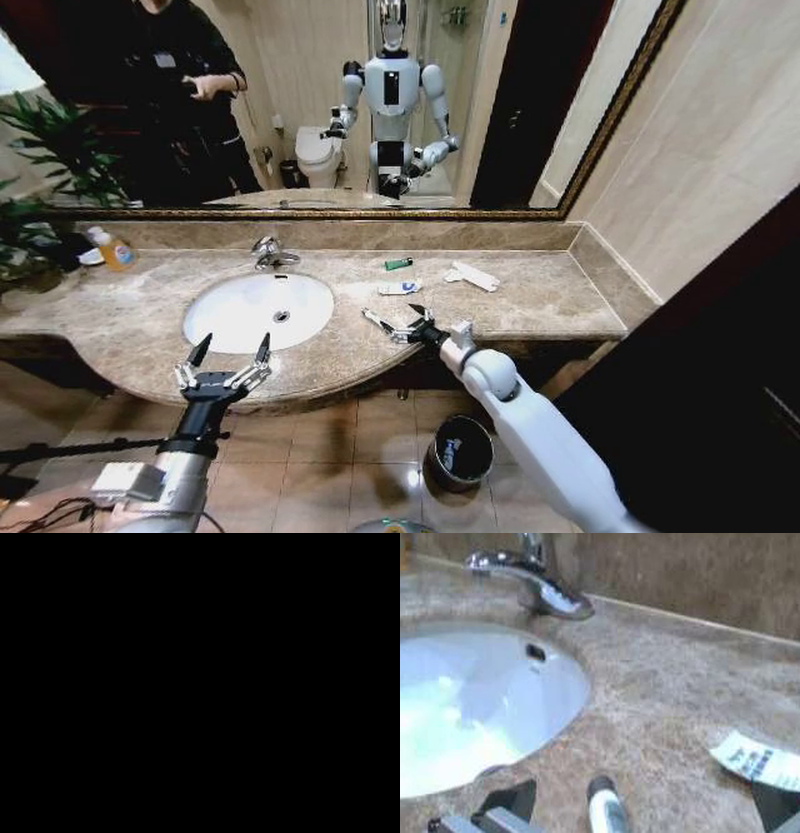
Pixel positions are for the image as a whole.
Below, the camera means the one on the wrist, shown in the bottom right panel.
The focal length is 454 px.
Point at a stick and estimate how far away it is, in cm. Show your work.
Position in the image: (605, 810)
Opposite edges: (589, 814), (623, 807)
Size in the image = sqrt((623 - 589)^2 + (814 - 807)^2) = 35 px
Real size ≈ 2.2 cm
Depth = focal length * real size / size in the image = 454 * 2.2 / 35 = 28.5 cm
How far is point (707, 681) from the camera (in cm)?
46.7
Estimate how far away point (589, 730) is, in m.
0.41
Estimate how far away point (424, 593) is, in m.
0.77
